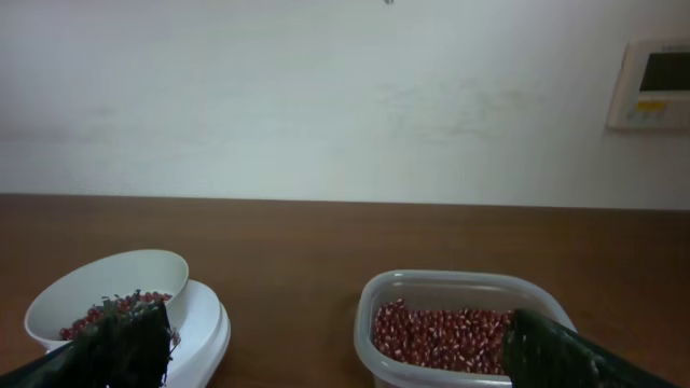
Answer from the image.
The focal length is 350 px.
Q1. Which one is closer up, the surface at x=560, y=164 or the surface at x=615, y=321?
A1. the surface at x=615, y=321

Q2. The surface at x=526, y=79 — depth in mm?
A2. 534 millimeters

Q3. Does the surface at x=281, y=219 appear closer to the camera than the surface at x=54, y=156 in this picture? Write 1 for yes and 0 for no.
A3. 1

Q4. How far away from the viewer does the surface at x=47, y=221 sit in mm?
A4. 617 millimeters

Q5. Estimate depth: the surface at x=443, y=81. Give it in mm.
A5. 552 millimeters

